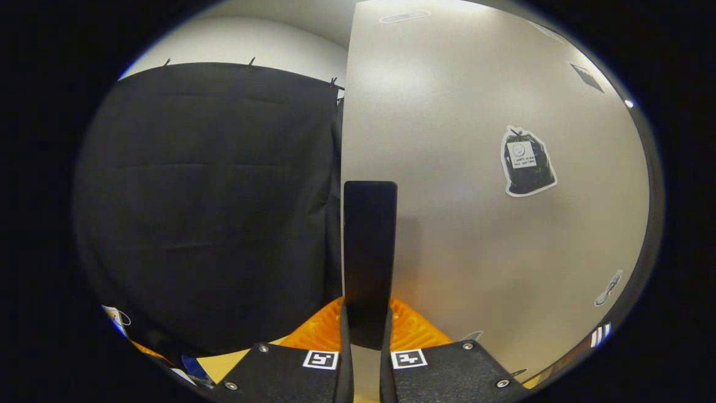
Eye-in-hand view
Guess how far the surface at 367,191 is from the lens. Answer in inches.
roughly 4.2in
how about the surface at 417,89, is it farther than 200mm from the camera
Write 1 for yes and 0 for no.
0
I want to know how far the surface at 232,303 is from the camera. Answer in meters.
roughly 0.413m
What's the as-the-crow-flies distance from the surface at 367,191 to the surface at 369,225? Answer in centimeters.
roughly 2.1cm
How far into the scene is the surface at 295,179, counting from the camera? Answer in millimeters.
roughly 567mm
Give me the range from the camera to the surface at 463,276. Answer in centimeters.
roughly 11.8cm
